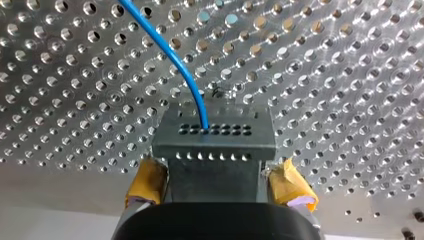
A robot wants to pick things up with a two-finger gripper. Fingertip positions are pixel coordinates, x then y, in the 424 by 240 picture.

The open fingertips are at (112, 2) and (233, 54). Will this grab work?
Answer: Yes

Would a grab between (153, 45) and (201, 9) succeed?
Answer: Yes

